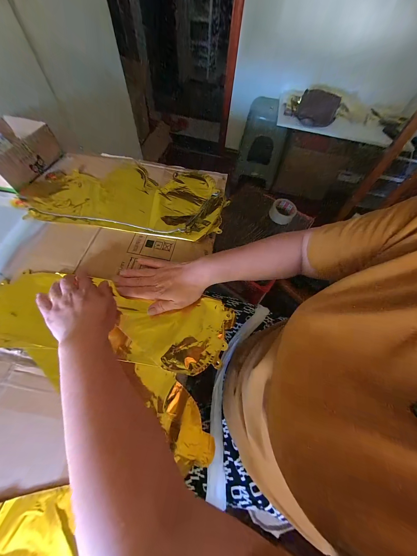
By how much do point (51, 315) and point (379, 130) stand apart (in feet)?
8.162

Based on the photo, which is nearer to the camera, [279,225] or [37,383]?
[37,383]

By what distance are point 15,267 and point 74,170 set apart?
0.992 feet

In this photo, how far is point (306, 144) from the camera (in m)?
1.353

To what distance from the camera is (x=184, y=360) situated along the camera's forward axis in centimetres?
29.9

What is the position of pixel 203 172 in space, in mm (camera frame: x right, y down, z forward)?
(-15, -297, 528)

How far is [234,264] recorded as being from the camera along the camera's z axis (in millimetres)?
317

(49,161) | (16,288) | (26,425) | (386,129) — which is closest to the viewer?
(26,425)

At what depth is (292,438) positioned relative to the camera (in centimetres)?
18.0

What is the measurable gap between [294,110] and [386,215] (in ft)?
5.846

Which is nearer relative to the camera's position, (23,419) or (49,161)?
(23,419)

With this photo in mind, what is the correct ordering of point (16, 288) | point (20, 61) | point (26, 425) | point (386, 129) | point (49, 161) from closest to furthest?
point (26, 425) < point (16, 288) < point (49, 161) < point (20, 61) < point (386, 129)

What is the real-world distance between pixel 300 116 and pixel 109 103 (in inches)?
61.29

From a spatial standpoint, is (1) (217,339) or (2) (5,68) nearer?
(1) (217,339)

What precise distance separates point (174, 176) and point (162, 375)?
0.481m

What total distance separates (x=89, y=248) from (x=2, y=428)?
289mm

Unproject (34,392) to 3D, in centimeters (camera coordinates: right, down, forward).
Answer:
(-24.3, 16.0, 26.2)

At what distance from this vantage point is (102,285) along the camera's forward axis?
33.0cm

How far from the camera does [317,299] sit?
23.0cm

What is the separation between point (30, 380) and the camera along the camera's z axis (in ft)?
0.881

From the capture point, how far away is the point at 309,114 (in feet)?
5.174

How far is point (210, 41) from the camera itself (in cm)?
24.3

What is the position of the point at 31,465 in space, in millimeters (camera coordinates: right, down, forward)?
(-212, 224, 225)
